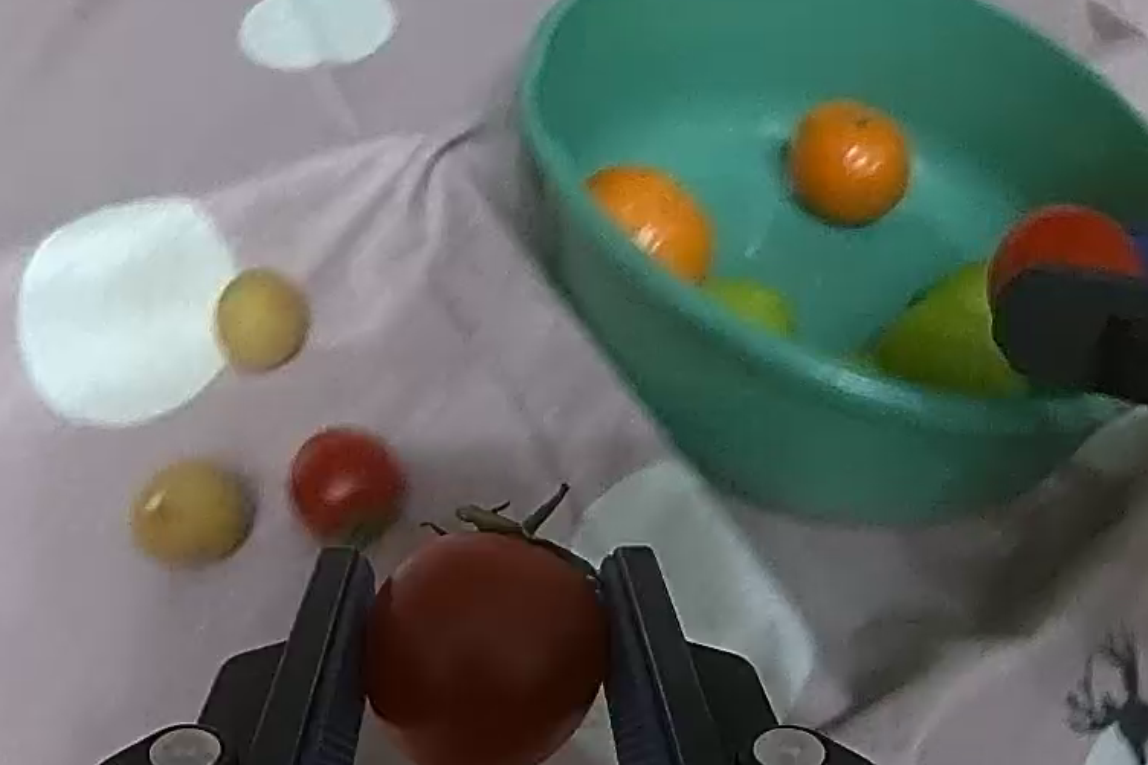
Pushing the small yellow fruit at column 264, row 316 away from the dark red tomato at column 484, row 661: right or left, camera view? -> left
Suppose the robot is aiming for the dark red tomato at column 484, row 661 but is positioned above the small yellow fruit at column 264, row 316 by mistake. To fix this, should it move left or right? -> right
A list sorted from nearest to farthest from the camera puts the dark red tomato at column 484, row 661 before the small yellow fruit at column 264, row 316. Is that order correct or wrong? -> correct
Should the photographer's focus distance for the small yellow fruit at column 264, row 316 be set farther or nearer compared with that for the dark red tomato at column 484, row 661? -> farther
